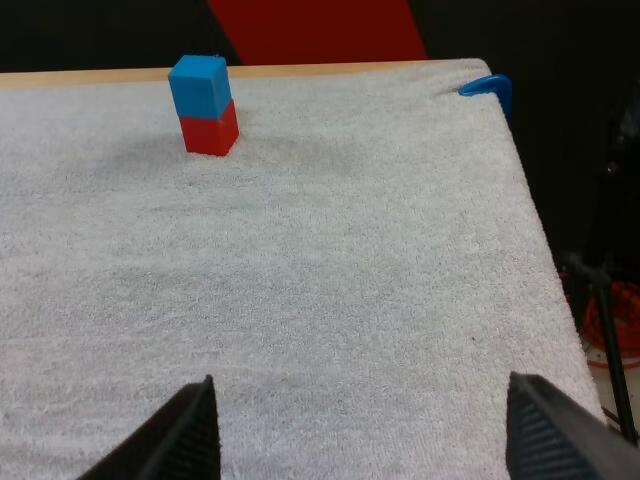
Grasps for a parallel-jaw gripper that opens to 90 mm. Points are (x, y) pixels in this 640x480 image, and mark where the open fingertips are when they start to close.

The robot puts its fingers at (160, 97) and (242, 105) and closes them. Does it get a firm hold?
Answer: Yes

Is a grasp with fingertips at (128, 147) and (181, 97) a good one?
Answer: No

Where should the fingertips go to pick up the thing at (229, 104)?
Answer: [[166, 109], [238, 86]]

